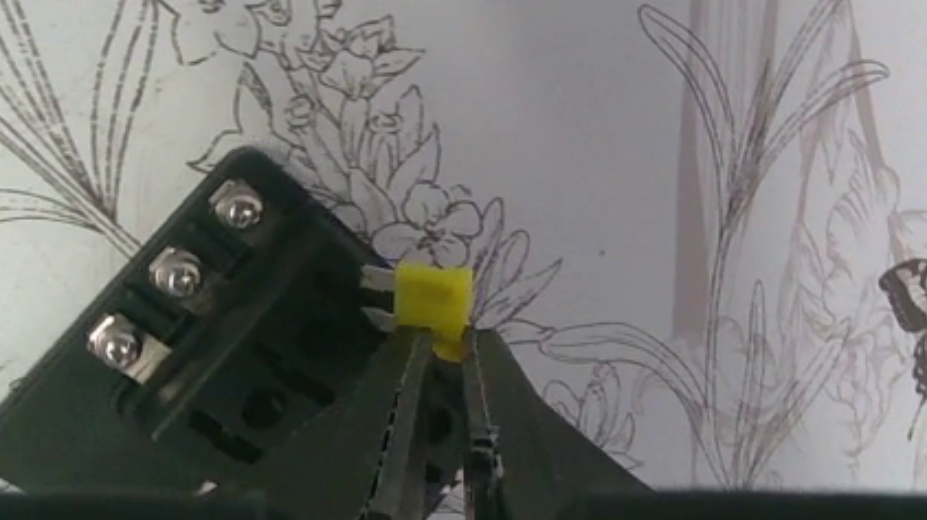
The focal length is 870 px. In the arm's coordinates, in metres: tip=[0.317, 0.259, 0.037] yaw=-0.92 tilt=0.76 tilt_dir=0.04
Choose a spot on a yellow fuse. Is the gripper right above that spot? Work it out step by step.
Yellow fuse: pixel (431, 297)
Going straight down, the gripper lands at: (422, 346)
Offset right in the picture: about -0.002 m
Offset up in the picture: about 0.011 m
Picture right, in the arm's axes = (cos(yaw), sin(yaw)) = (cos(-0.92), sin(-0.92)) = (0.606, -0.796)
Picture up, in the arm's axes = (-sin(yaw), cos(yaw)) = (0.796, 0.606)
Move = offset right * picture right + offset up * picture up = -0.002 * (0.606, -0.796) + 0.011 * (0.796, 0.606) = (0.008, 0.008) m
Target = tip + move = (0.317, 0.259) + (0.008, 0.008) = (0.325, 0.267) m
Distance to move = sqrt(0.008^2 + 0.008^2) = 0.011 m
Lined up (within 0.02 m)? 0.011 < 0.02, so yes
